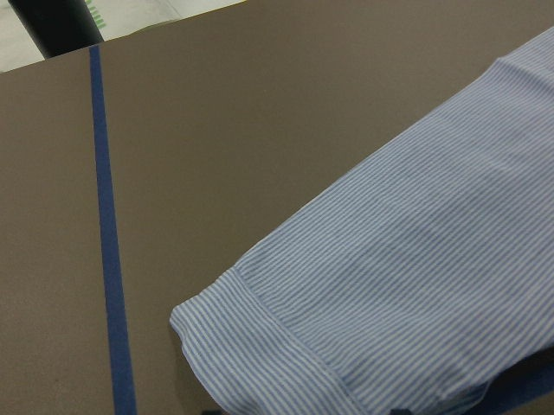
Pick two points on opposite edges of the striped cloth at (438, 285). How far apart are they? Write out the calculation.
Real size ≈ 13.2 cm
Opposite edges: (351, 170), (502, 369)
Size in pixels = √((502 - 351)² + (369 - 170)²) = 250 px
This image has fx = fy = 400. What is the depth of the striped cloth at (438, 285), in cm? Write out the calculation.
Distance = focal length × real size / size in pixels = 400 × 13.2 / 250 = 21.1 cm
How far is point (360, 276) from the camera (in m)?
0.204
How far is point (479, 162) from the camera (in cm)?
24.1
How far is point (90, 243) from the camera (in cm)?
24.6
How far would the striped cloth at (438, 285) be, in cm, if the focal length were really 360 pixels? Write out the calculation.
Distance = focal length × real size / size in pixels = 360 × 13.2 / 250 = 19.0 cm
